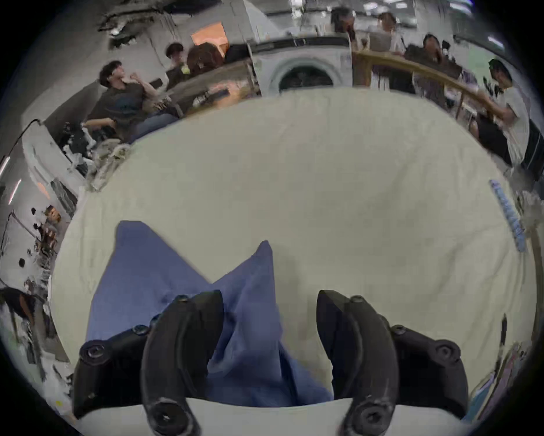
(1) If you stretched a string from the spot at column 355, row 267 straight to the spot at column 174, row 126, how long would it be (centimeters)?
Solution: That's roughly 90.2 cm.
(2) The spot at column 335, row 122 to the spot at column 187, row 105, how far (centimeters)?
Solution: I get 170.3 cm.
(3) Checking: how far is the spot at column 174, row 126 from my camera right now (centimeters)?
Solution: It's about 64.4 cm away.
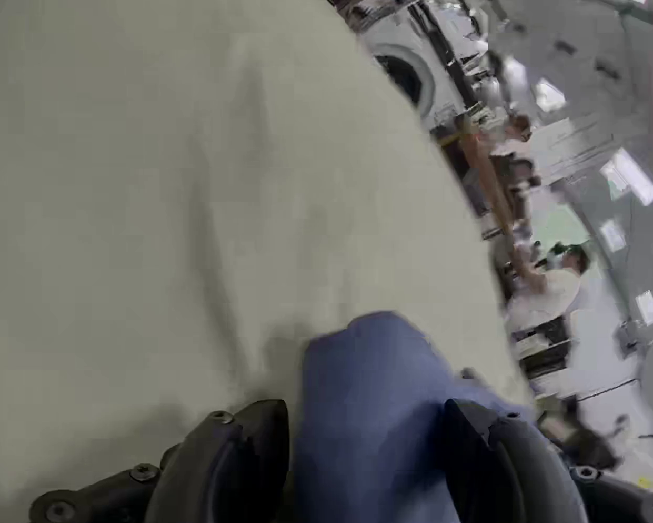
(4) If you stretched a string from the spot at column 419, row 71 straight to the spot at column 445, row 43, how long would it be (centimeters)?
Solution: That's roughly 18.2 cm.
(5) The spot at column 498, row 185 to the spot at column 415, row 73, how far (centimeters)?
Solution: I get 85.7 cm.
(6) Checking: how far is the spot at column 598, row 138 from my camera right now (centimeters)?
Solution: It's about 423.5 cm away.
